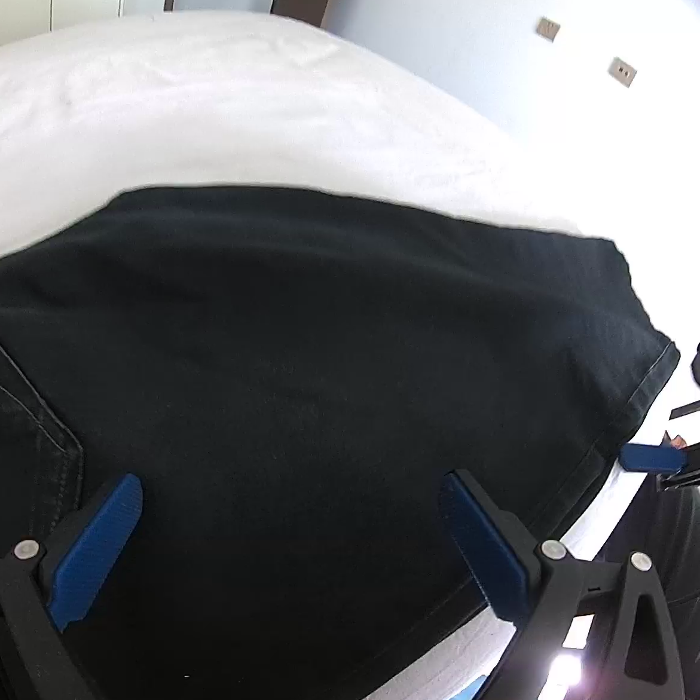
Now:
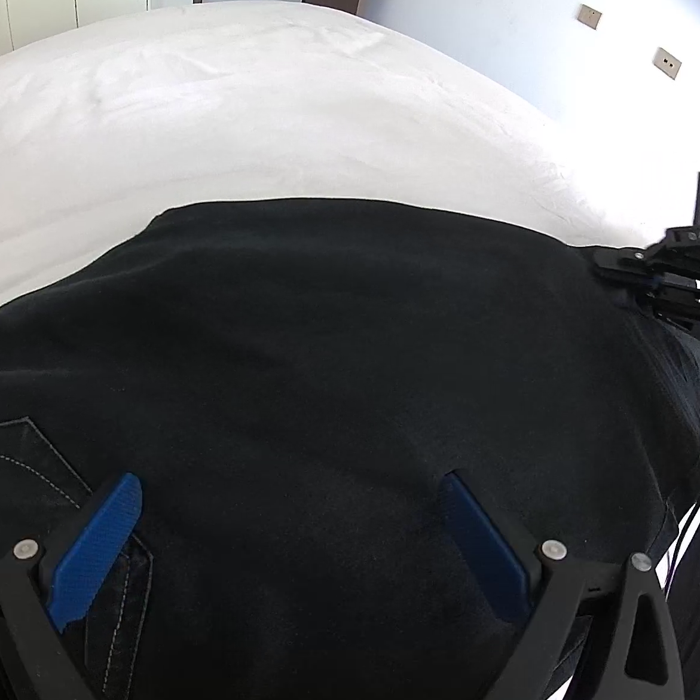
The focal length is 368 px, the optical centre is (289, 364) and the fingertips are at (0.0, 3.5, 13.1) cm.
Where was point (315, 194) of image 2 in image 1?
[247, 182]
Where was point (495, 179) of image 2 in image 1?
[419, 173]
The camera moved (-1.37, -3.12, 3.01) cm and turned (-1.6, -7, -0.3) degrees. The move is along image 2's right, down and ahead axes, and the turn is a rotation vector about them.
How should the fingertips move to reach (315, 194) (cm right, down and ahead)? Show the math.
In image 1: (247, 182)
Lens distortion: too large to triangulate
Depth by eye ≈ 19.8 cm
Right of the camera ≈ 1.5 cm
Down from the camera ≈ -9.9 cm
Offset = (right, down, depth) - fingertips = (1.5, -9.9, 19.8) - (0.0, 3.5, 13.1) = (1.5, -13.4, 6.7) cm
Between the fingers? no
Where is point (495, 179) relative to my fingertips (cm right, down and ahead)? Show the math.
In image 1: (419, 173)
Lens distortion: too large to triangulate
Depth by eye ≈ 23.3 cm
Right of the camera ≈ 16.5 cm
Down from the camera ≈ -14.8 cm
Offset = (right, down, depth) - fingertips = (16.5, -14.8, 23.3) - (0.0, 3.5, 13.1) = (16.5, -18.3, 10.2) cm
Between the fingers? no
